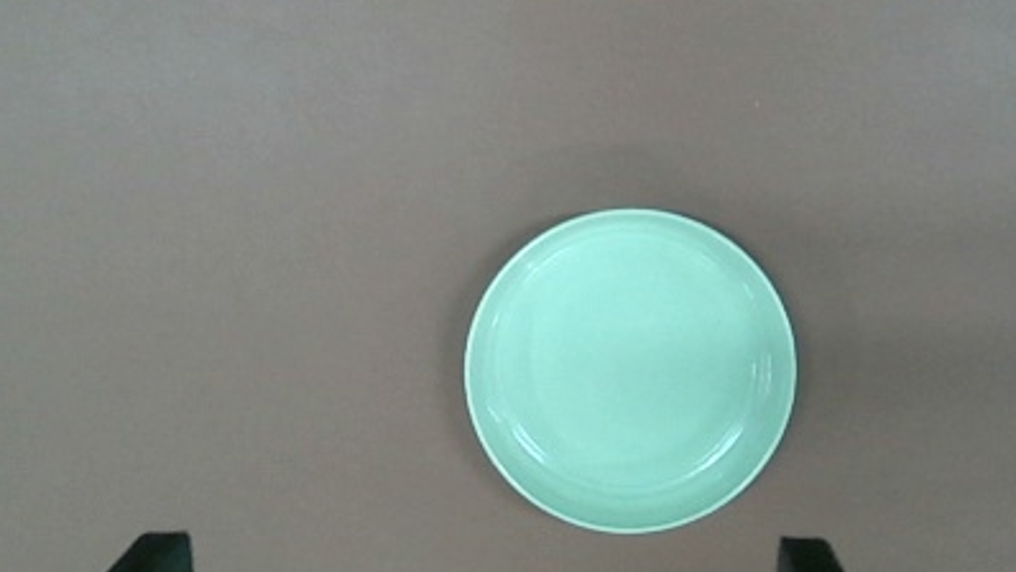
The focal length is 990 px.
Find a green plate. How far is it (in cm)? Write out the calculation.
Location: (634, 366)
Edge pixels: (465, 371), (797, 371)
Apparent size = 797 - 465 = 332 px
Real size ≈ 20.1 cm
Distance = focal length · real size / apparent size = 990 · 20.1 / 332 = 59.9 cm
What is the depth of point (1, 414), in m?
0.625
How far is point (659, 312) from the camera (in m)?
0.617
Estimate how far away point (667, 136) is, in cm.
61.1
